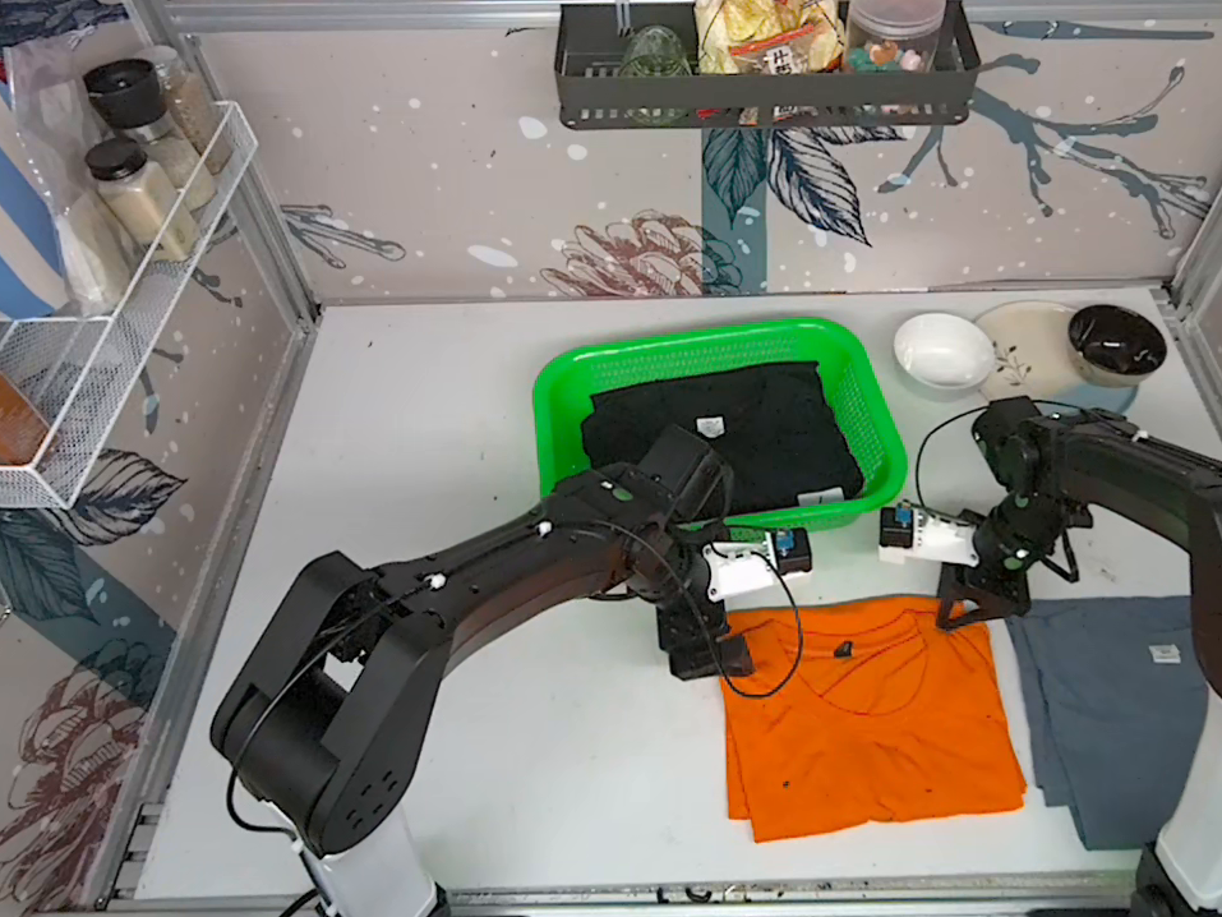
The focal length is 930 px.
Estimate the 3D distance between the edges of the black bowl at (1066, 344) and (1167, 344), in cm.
12.3
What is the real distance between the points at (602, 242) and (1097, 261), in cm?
67.5
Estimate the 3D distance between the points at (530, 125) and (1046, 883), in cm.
93.9
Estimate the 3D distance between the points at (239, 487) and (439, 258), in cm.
37.4
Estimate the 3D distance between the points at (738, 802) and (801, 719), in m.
0.094
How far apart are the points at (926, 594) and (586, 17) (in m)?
0.675
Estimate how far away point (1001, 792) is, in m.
0.824
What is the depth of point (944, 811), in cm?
82.1
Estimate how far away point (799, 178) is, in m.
1.178
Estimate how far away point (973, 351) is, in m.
1.126
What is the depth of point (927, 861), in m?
0.800
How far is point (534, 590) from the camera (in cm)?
57.9
